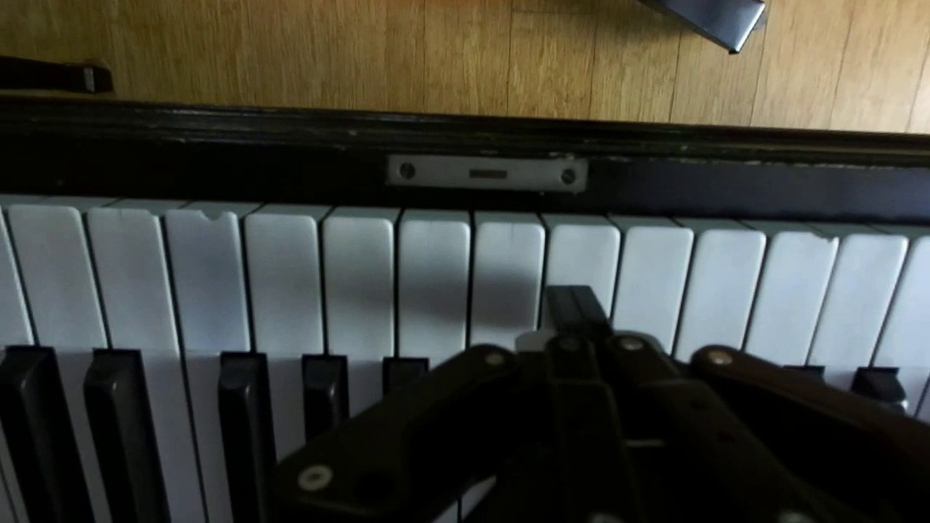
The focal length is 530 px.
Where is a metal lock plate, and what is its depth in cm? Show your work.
Position in the image: (486, 175)
Edge pixels: (388, 171), (587, 176)
Apparent size = √((587 - 388)² + (176 - 171)²) = 199 px
Actual size ≈ 6.8 cm
Depth = focal length · actual size / apparent size = 530 · 6.8 / 199 = 18.1 cm
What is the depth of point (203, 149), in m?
0.175
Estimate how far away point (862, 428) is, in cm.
9.6
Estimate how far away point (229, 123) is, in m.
0.188
